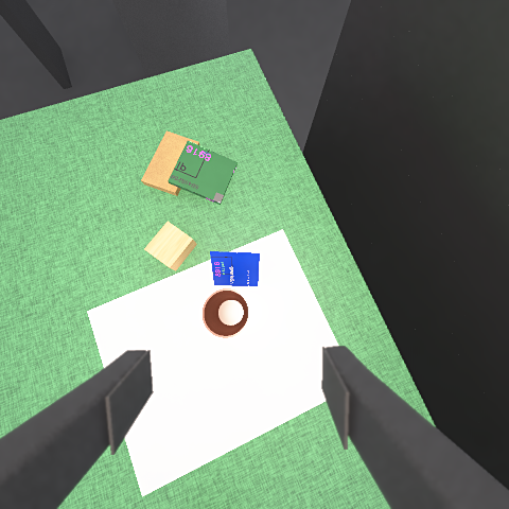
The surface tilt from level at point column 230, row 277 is 55°.
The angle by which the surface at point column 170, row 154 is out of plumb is 90°.
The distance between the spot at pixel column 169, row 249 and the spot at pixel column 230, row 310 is 6.0in.
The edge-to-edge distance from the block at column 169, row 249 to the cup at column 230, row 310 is 3.9in.
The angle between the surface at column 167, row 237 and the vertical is 90°.
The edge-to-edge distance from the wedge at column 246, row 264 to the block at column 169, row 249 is 1.9in.
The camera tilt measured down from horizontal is 77°.
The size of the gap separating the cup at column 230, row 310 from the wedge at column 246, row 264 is 0.9in.
